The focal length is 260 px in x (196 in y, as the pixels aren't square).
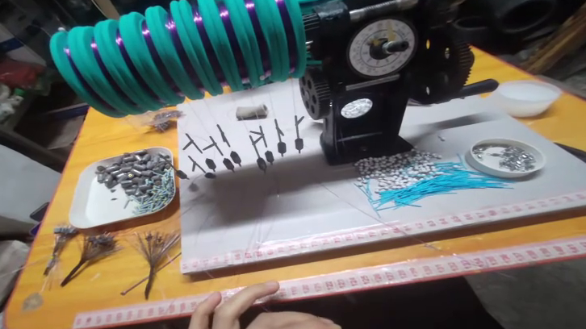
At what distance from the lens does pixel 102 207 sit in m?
0.29

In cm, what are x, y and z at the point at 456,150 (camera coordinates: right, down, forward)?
(16.3, -1.9, 30.7)

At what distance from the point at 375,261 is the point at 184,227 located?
0.18 meters

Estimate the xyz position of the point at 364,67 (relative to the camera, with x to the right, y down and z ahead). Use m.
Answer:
(0.051, -0.098, 0.209)

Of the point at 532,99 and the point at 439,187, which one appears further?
the point at 532,99

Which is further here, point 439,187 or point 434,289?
point 434,289

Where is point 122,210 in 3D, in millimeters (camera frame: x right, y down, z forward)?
(-212, 76, 283)

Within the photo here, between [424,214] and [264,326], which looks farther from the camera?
[424,214]

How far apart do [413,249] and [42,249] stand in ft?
1.30

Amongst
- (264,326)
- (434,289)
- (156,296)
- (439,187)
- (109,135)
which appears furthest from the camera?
(109,135)

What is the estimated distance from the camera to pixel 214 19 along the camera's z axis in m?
0.15

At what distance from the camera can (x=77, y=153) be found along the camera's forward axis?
0.36 metres

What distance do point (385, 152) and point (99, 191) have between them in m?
0.36

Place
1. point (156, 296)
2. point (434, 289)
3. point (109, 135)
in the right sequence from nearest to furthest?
point (156, 296) < point (434, 289) < point (109, 135)

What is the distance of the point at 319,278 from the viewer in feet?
0.76

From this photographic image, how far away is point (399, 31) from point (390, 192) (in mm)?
176

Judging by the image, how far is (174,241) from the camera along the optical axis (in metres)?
0.26

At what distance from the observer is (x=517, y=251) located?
250mm

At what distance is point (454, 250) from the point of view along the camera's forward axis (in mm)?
251

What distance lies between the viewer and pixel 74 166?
341 millimetres

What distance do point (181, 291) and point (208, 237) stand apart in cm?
6.8

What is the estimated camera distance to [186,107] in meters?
0.40

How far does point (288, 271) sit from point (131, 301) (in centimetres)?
15.4
